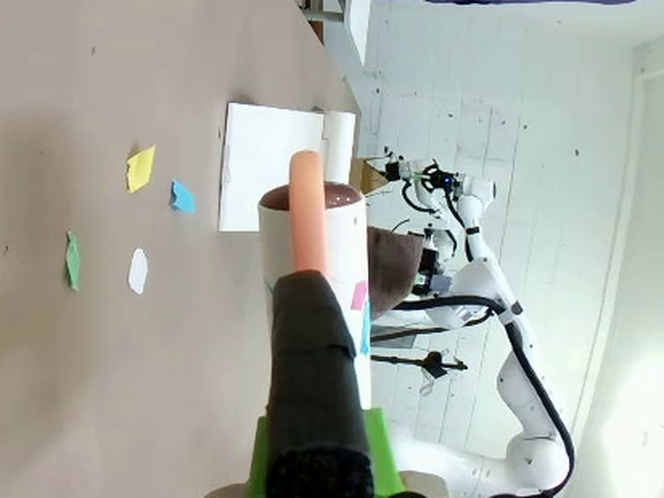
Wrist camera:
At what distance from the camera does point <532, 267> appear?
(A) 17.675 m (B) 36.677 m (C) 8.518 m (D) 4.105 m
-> D
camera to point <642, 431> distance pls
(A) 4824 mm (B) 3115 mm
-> B
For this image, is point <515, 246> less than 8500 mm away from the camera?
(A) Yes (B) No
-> A
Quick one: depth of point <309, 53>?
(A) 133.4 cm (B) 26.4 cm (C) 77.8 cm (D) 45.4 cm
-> C
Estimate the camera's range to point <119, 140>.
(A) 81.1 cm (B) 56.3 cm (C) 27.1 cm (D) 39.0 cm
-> C
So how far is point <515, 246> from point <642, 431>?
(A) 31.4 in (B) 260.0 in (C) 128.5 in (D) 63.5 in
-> D
